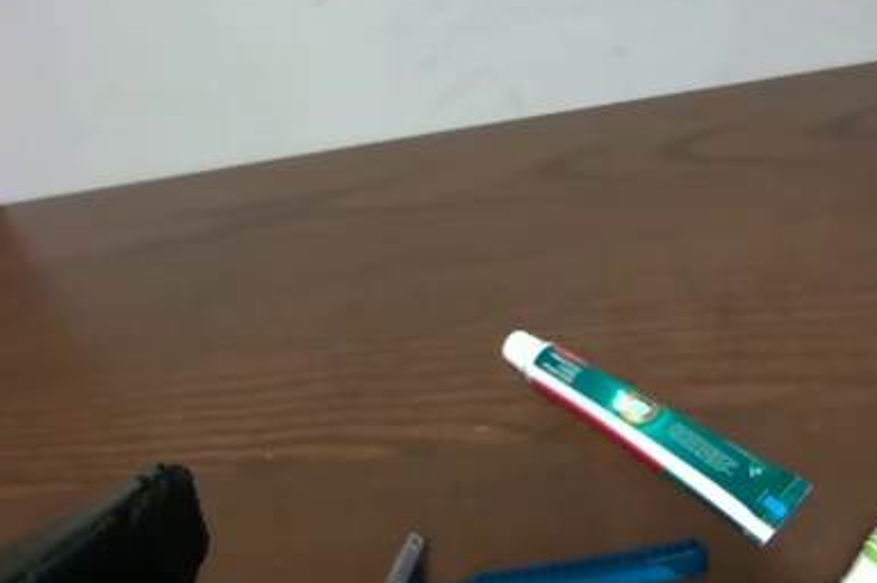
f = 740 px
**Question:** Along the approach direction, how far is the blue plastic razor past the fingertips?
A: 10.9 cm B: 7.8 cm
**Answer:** A

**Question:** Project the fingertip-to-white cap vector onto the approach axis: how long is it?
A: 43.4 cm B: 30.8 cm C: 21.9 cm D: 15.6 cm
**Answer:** C

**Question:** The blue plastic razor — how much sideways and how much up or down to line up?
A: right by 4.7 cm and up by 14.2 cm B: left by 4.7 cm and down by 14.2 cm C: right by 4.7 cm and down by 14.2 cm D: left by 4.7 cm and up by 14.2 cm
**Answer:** C

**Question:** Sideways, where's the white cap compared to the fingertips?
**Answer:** Left by 0.4 cm

